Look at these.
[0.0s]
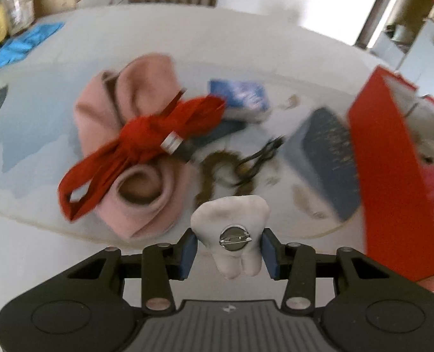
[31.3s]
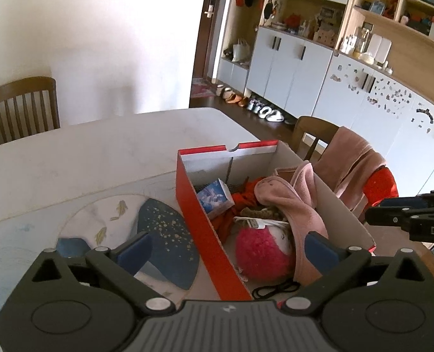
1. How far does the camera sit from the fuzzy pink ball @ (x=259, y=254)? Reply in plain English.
Approximately 299 millimetres.
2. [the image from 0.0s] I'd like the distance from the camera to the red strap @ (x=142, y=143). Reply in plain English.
Roughly 193 millimetres from the viewpoint.
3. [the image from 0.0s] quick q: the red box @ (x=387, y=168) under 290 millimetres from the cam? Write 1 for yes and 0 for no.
1
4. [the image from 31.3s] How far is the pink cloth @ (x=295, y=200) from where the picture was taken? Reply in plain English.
Approximately 335 millimetres.
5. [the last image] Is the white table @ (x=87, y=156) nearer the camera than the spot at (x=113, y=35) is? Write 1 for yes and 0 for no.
1
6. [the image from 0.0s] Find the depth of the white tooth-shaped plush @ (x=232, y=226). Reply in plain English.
Somewhere near 126 millimetres.
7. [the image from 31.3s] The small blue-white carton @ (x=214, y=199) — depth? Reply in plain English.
Looks like 377 millimetres.
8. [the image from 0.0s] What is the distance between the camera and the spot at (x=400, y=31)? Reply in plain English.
1777 millimetres or so.
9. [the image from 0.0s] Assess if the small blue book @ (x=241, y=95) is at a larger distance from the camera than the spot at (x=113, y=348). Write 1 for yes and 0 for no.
1
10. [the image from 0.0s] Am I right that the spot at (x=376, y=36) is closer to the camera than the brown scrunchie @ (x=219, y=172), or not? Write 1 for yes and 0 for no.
0
